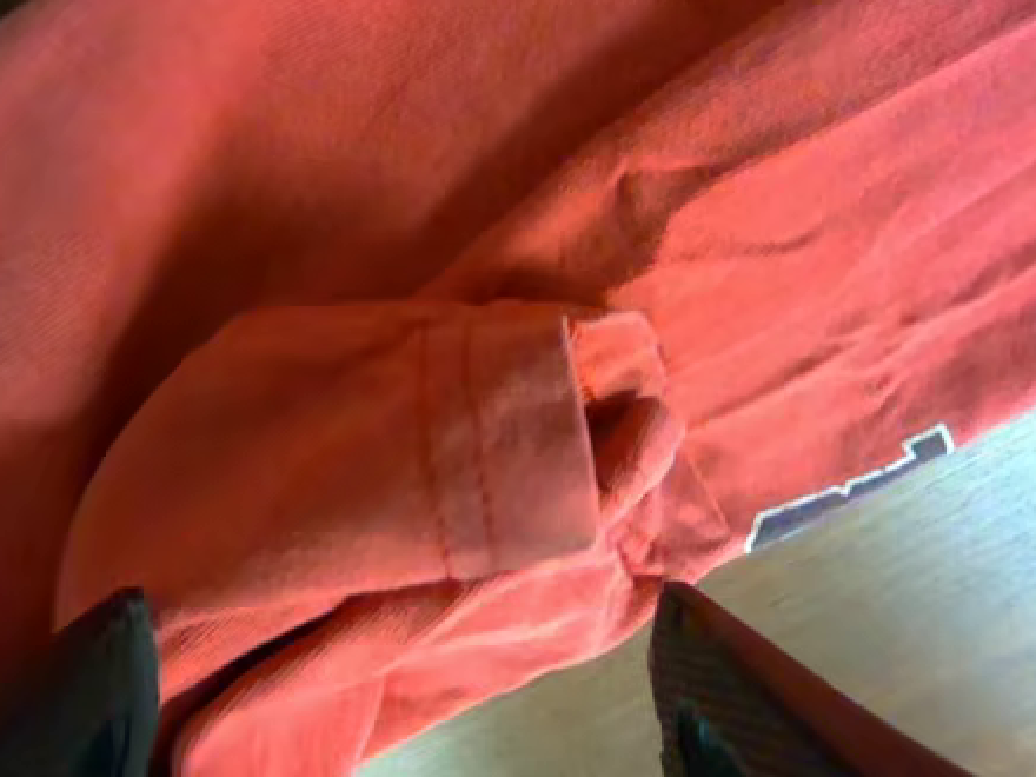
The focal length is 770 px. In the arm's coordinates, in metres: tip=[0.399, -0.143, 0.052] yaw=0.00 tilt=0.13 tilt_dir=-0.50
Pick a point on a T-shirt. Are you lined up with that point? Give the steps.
T-shirt: pixel (410, 271)
Going straight down, the gripper lands at: (389, 530)
Gap right in the image ~ 0.007 m
Gap up in the image ~ 0.024 m
Image right, in the arm's axes = (cos(yaw), sin(yaw)) = (cos(0.00), sin(0.00)) = (1.000, 0.000)
Image up, in the arm's axes = (-sin(yaw), cos(yaw)) = (0.000, 1.000)
Move = gap right * image right + gap up * image up = 0.007 * (1.000, 0.000) + 0.024 * (0.000, 1.000) = (0.007, 0.024) m
Target = tip + move = (0.399, -0.143) + (0.007, 0.024) = (0.406, -0.119) m
Distance to move = sqrt(0.007**2 + 0.024**2) = 0.025 m
Lined up (within 0.02 m)? 0.025 >= 0.02, so no
